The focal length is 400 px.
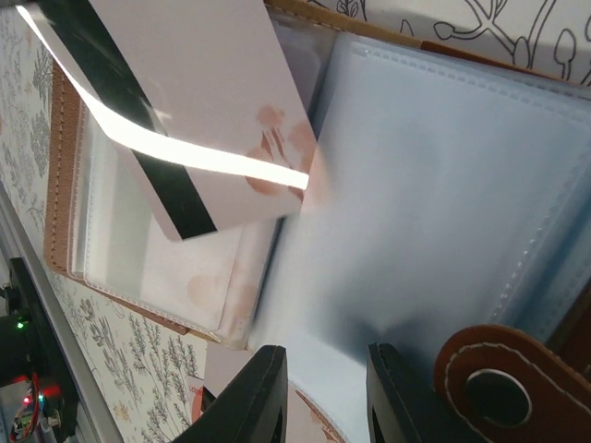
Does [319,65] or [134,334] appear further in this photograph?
[134,334]

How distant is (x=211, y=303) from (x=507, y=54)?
100 millimetres

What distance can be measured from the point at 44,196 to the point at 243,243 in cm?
31.3

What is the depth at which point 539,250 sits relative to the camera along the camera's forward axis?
0.063m

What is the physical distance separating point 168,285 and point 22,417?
357mm

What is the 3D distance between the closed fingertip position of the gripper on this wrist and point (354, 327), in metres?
0.011

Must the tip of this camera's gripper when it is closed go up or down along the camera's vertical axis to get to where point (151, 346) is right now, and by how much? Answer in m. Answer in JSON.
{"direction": "down", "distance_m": 0.032}

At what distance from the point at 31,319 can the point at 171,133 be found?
379mm

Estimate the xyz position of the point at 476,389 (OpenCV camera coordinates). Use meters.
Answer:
(0.029, 0.027, 0.060)

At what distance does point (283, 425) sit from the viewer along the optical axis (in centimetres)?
9.0

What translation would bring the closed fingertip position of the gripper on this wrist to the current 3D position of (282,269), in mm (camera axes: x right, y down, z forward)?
(-13, -21, 17)

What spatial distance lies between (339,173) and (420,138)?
22 millimetres

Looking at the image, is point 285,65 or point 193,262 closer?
point 285,65

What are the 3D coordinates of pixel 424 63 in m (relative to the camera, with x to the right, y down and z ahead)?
(0.025, -0.031, 0.075)

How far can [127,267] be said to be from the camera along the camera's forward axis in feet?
0.424

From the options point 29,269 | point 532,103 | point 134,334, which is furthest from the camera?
point 29,269

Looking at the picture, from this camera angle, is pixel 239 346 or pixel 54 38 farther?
pixel 239 346

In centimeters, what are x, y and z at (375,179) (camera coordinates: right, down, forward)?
(1.8, -0.9, 8.6)

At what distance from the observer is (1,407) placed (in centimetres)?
68.7

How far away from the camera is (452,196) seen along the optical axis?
0.074 meters

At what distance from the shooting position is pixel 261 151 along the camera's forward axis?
3.77 inches

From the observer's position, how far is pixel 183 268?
12.2 cm

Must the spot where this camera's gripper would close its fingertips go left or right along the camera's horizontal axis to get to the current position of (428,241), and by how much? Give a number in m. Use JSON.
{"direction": "right", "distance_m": 0.018}

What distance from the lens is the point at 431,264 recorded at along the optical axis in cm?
7.9

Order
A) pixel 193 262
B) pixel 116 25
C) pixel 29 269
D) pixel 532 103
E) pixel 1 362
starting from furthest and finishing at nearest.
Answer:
pixel 29 269 → pixel 1 362 → pixel 193 262 → pixel 116 25 → pixel 532 103

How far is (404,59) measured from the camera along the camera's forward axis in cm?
7.8

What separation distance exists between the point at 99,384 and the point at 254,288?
0.793 ft
